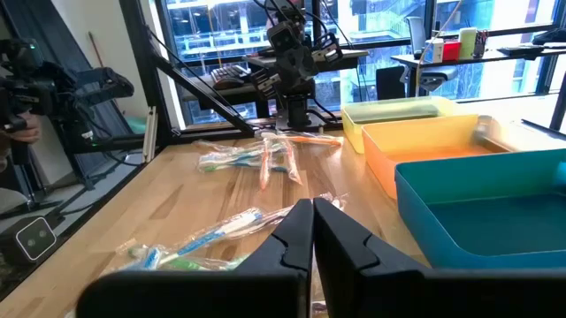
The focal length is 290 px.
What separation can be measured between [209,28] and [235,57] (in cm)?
44.8

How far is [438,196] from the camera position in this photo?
40.6 cm

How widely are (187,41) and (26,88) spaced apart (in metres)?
3.056

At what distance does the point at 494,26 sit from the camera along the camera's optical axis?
3284mm

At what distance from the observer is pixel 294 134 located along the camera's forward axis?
696 millimetres

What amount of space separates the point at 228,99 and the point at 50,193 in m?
2.215

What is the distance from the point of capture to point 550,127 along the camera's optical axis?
269.8 cm

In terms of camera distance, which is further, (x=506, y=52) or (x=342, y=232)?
(x=506, y=52)

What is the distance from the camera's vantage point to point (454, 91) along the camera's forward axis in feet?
11.212

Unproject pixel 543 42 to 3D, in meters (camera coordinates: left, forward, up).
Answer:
(-2.131, 2.389, 0.978)

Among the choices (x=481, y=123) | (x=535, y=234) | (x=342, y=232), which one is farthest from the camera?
(x=481, y=123)

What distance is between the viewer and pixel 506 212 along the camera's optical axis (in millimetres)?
377

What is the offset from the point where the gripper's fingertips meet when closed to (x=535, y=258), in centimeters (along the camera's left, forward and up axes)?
(-18.5, 11.7, -6.0)

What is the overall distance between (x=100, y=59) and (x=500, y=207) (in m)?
3.665

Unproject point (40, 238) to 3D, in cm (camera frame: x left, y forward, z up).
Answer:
(32.1, 36.6, -10.2)

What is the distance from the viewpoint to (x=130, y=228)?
423mm

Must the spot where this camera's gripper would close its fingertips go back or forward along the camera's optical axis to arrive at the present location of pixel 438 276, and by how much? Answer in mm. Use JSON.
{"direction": "back", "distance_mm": 75}

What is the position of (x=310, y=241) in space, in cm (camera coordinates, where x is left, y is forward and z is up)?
(-0.5, 7.1, -2.0)

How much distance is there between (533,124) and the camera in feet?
9.164

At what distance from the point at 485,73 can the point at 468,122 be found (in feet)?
11.592

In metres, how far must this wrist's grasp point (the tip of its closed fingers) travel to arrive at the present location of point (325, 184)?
0.391

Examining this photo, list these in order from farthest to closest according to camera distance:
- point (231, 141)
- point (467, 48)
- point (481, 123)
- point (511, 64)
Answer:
point (511, 64)
point (467, 48)
point (231, 141)
point (481, 123)

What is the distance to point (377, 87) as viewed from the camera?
3287 mm

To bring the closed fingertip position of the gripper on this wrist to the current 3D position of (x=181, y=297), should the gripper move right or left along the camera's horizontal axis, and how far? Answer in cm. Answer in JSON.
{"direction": "left", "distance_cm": 2.4}

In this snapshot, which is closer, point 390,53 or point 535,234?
point 535,234

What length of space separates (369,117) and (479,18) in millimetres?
3544

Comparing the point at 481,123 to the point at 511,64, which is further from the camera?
the point at 511,64
